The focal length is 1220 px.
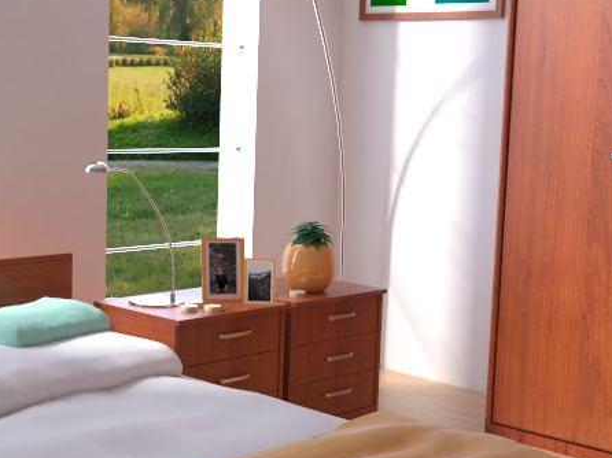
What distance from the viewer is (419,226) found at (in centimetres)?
456

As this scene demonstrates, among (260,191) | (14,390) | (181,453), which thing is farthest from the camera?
(260,191)

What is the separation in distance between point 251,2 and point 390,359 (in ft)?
4.76

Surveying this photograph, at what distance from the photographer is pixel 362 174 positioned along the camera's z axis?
472 cm

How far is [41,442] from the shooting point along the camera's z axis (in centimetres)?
249

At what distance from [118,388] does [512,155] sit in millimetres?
1449

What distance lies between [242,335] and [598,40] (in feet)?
4.35

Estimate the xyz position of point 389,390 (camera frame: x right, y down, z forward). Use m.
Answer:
(0.30, 0.58, 4.38)

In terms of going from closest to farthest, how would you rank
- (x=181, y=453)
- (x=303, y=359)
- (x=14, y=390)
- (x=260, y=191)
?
(x=181, y=453), (x=14, y=390), (x=303, y=359), (x=260, y=191)

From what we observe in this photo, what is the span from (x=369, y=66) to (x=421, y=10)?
32 cm

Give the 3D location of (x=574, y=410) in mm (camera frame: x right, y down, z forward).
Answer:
(799, 542, 3632)

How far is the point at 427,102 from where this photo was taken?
4.50 meters

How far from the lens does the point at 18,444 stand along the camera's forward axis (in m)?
2.47

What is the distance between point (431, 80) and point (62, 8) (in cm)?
141

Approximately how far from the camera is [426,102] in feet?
14.8

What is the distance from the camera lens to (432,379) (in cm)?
455

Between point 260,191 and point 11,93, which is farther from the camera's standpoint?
point 260,191

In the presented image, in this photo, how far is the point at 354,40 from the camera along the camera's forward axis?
4.71 m

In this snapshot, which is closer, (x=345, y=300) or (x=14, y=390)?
(x=14, y=390)

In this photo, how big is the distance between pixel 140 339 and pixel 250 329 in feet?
1.39

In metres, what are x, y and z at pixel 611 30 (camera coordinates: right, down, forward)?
(0.86, -0.56, 3.48)

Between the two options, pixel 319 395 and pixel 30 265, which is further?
pixel 319 395

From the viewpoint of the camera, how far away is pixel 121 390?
2.99m
